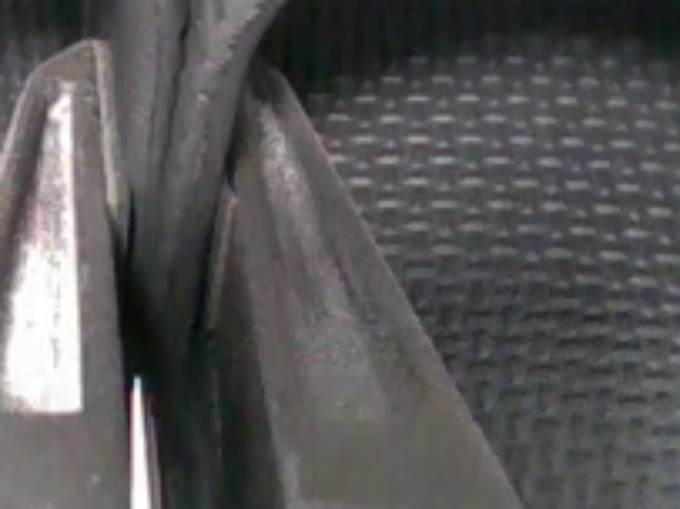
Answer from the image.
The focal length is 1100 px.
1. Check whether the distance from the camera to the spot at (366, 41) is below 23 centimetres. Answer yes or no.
yes
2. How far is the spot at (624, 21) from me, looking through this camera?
18 centimetres
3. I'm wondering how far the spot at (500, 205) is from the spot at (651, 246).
2 centimetres
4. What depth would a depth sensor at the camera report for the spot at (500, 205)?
16 centimetres
